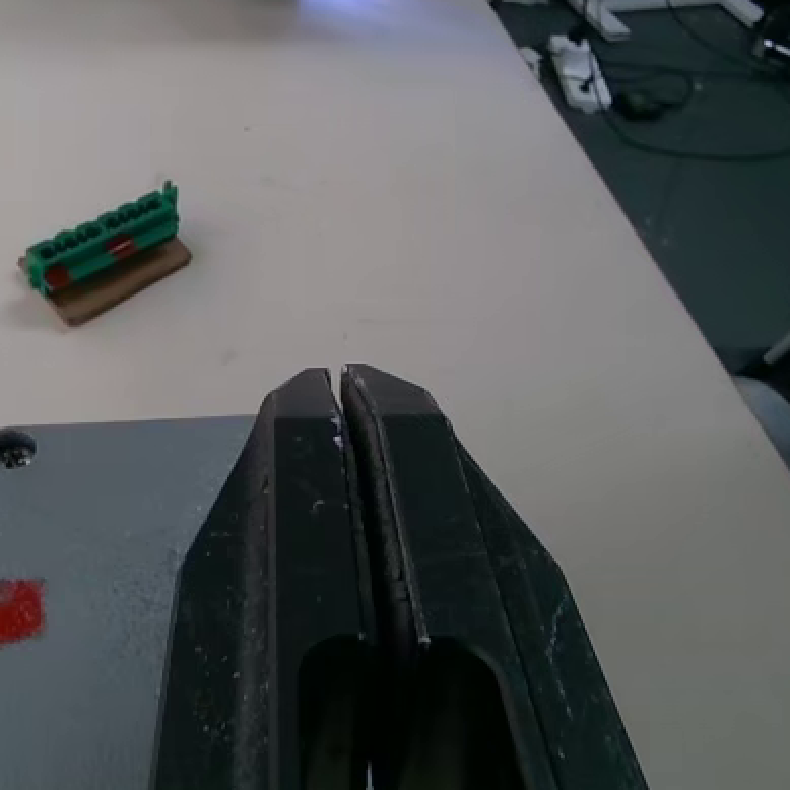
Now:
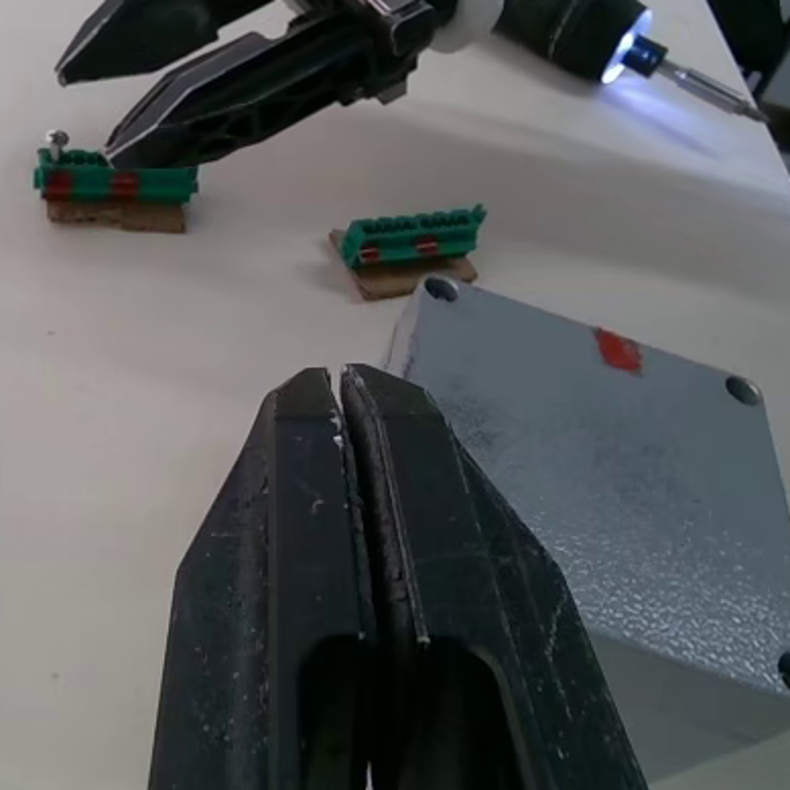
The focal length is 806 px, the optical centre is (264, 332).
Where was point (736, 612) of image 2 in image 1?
hidden
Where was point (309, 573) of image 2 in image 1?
on the gripper
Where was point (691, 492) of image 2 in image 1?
hidden
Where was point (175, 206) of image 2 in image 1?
out of view
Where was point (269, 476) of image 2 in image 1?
on the gripper
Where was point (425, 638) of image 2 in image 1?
on the gripper
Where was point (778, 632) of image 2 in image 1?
hidden
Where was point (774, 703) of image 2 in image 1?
hidden
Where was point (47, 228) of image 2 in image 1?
out of view
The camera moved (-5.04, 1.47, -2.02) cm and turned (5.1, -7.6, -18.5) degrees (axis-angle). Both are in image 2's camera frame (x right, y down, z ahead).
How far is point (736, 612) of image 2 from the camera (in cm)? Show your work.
Same point in image 1: hidden, so can't triangulate
Depth by eye: about 12.8 cm
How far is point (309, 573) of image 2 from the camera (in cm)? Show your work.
Same point in image 1: it moves with the camera, so can't triangulate
Depth by eye: about 6.1 cm
